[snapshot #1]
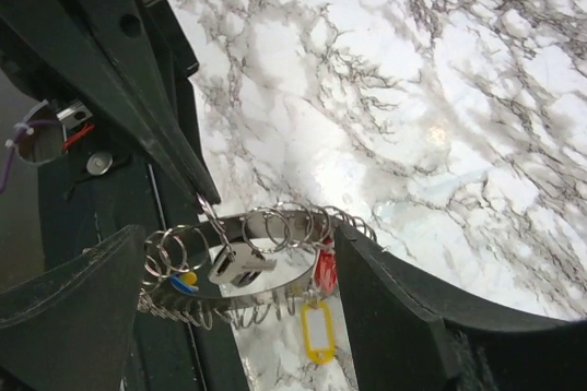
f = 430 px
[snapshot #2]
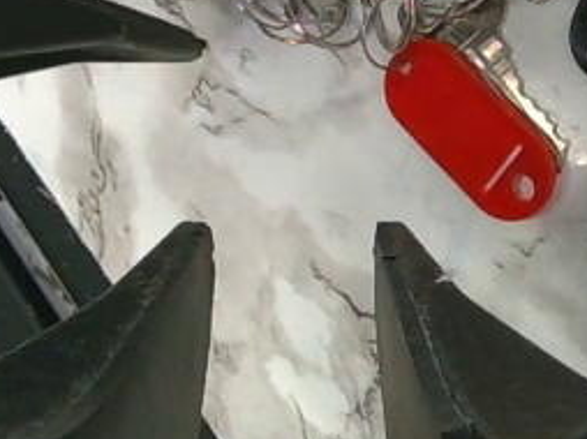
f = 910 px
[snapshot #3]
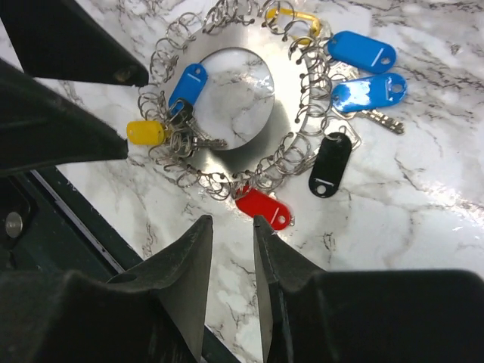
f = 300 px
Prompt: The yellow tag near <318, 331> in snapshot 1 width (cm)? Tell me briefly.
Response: Best guess: 2.5 cm.

